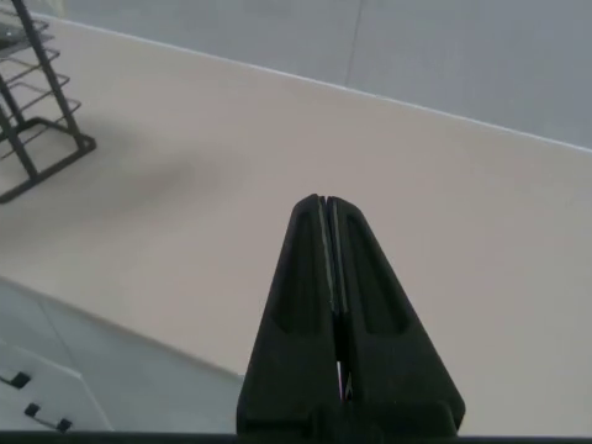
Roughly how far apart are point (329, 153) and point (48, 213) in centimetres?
34.1

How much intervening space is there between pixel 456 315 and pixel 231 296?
0.698 ft

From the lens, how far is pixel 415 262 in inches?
16.59

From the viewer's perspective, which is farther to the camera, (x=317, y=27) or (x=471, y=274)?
(x=317, y=27)

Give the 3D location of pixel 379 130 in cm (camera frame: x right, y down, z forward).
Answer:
(12.4, -13.7, 60.2)

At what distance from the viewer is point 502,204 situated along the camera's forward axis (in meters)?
0.506

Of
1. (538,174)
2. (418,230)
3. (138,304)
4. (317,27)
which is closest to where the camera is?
(138,304)

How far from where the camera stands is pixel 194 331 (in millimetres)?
351

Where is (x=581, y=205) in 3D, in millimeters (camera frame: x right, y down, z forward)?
(372, -22, 521)

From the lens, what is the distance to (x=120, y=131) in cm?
52.7

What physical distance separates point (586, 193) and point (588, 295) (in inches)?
7.63

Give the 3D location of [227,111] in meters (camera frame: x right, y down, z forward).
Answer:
(-0.101, -0.163, 0.593)

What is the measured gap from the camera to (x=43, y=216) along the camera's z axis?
1.391ft

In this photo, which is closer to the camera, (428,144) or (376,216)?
(376,216)

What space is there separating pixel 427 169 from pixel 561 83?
0.284 meters

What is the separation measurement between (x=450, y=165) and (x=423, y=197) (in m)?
0.093

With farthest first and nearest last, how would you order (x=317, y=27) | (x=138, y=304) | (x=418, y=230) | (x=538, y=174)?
1. (x=317, y=27)
2. (x=538, y=174)
3. (x=418, y=230)
4. (x=138, y=304)

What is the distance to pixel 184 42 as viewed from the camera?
0.803 metres

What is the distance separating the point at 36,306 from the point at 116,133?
23.2 cm

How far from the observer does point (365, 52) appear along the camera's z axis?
692mm

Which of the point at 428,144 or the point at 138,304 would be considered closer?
the point at 138,304

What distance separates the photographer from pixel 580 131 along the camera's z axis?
2.140 ft

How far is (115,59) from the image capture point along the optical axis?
0.686 m
